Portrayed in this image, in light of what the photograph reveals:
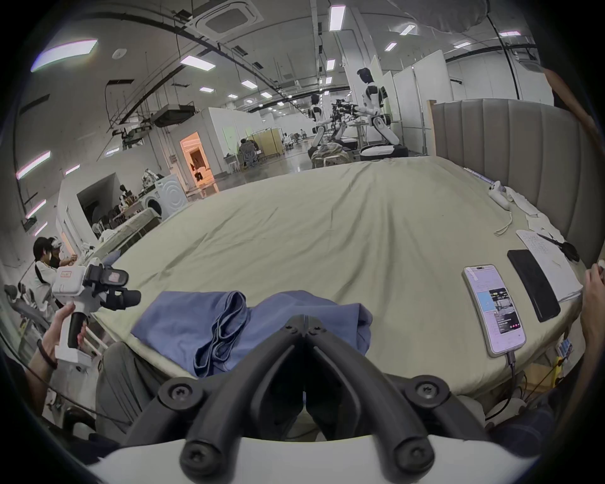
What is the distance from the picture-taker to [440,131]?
0.698 m

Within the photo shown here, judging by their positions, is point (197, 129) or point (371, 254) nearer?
point (371, 254)

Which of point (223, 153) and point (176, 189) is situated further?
point (223, 153)

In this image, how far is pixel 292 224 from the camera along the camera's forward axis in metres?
0.470

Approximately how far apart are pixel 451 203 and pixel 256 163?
7.470 metres

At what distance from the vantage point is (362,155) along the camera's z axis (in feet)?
7.391

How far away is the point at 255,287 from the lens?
306 millimetres

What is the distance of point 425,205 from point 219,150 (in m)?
7.709

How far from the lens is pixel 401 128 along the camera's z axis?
3.134 metres

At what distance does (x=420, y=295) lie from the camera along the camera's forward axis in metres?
0.210

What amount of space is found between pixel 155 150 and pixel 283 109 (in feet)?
18.964

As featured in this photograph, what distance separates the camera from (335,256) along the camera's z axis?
0.328 meters

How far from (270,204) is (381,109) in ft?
7.589

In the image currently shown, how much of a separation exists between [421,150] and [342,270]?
12.196 feet

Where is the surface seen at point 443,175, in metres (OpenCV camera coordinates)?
(0.584, -0.278, 0.558)

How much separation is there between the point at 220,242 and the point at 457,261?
0.574 metres

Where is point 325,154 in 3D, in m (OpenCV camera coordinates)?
(0.207, -0.788, 1.489)

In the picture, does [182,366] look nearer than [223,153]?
Yes

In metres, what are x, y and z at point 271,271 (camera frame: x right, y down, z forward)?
(-0.058, 0.055, 0.332)

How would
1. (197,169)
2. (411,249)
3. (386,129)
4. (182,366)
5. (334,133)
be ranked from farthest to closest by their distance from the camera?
(197,169) > (334,133) > (386,129) > (411,249) > (182,366)

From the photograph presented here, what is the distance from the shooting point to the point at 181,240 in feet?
1.948

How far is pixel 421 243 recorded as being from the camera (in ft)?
0.966

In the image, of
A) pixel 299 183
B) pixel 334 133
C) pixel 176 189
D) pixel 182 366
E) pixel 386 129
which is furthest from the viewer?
pixel 334 133
